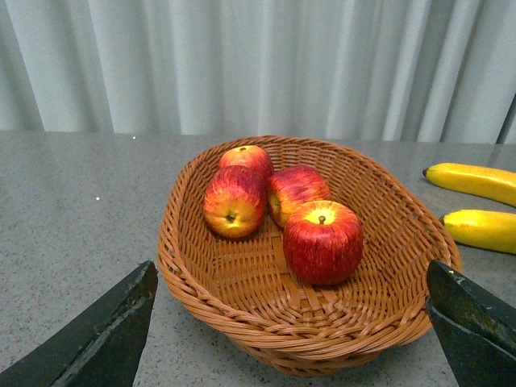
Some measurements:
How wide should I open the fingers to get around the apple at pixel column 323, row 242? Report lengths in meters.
Just about 0.063 meters.
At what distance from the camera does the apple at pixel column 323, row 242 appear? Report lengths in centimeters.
The depth is 24.4 centimeters.
